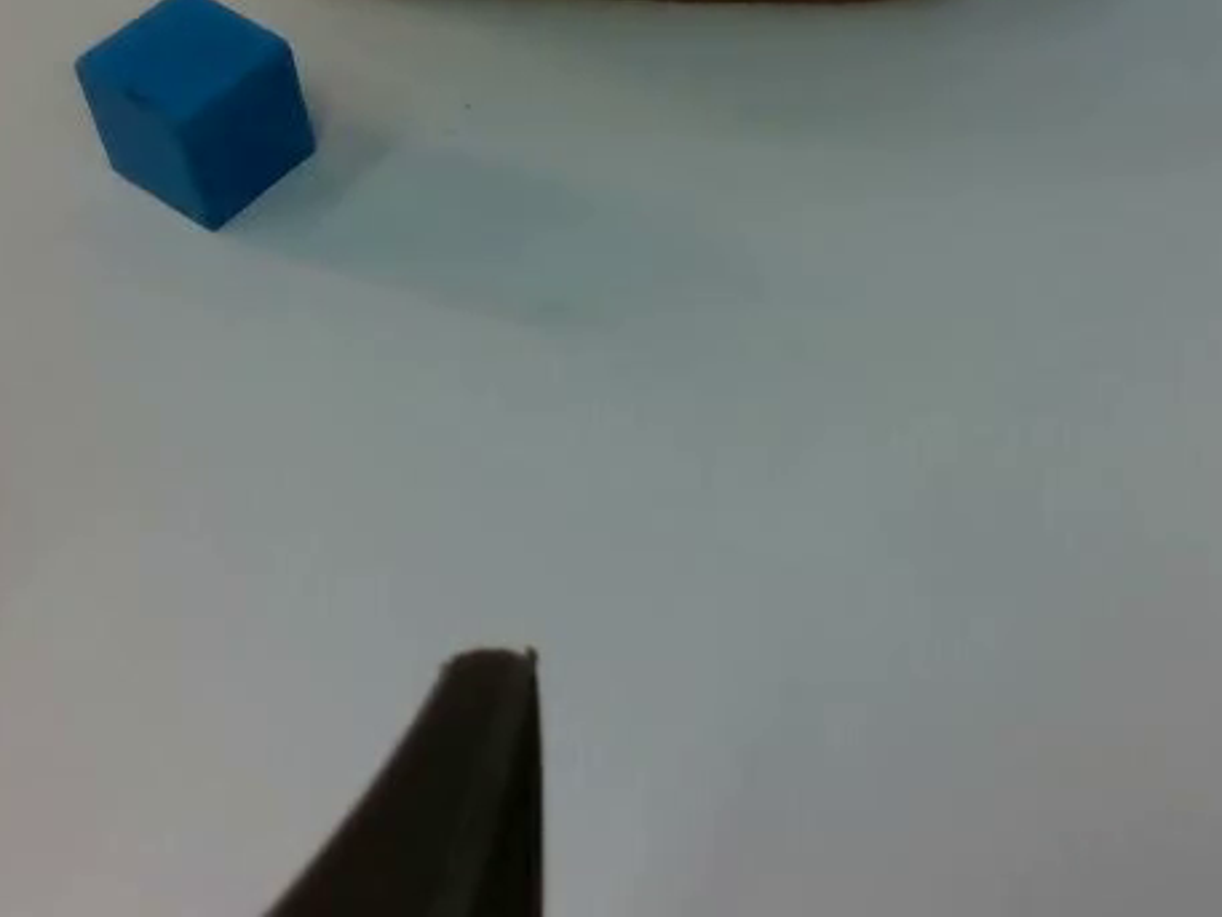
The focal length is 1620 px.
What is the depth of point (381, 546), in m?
0.457
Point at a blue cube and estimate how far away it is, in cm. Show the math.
Position in the image: (191, 89)
Endpoints: (139, 16), (260, 192)
Apparent size = √((260 − 139)² + (192 − 16)²) = 214 px
Real size ≈ 6.8 cm
Distance = focal length × real size ÷ apparent size = 1620 × 6.8 ÷ 214 = 51.5 cm
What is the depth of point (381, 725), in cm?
42.1
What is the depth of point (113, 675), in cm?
43.4
